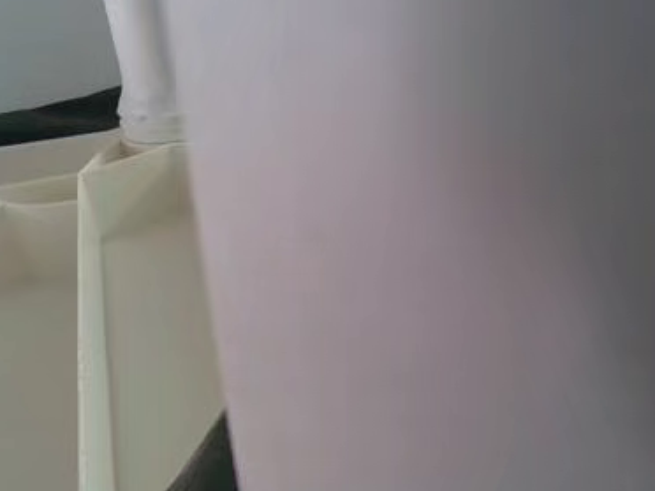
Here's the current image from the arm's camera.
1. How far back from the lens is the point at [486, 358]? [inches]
I'd say 1.9 inches.
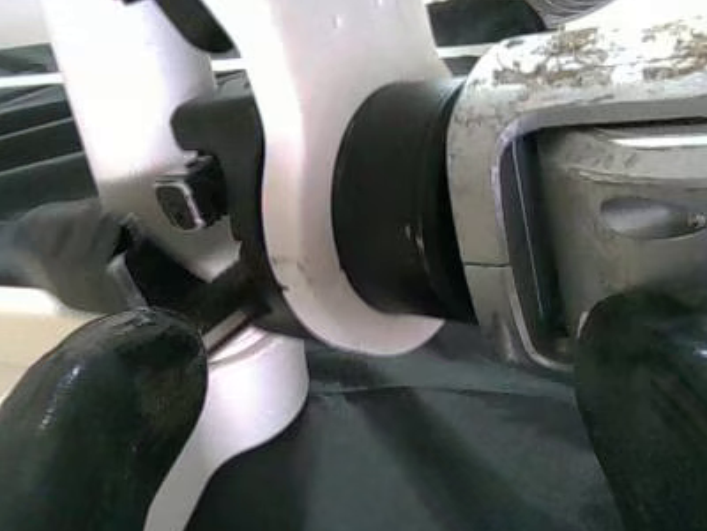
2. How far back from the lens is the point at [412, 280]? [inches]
I'd say 4.8 inches.
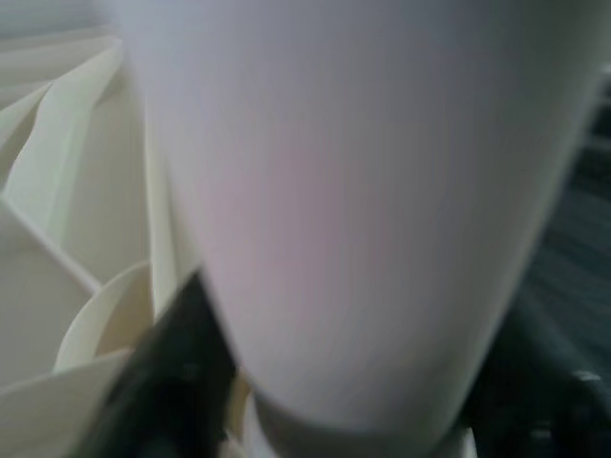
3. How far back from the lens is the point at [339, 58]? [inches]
I'd say 1.6 inches.
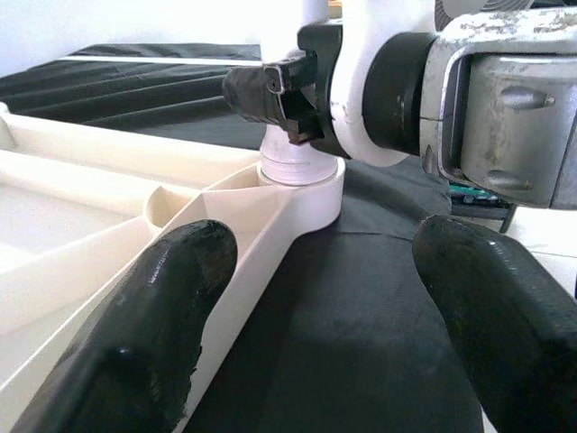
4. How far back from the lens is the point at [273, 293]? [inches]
I'd say 8.3 inches.
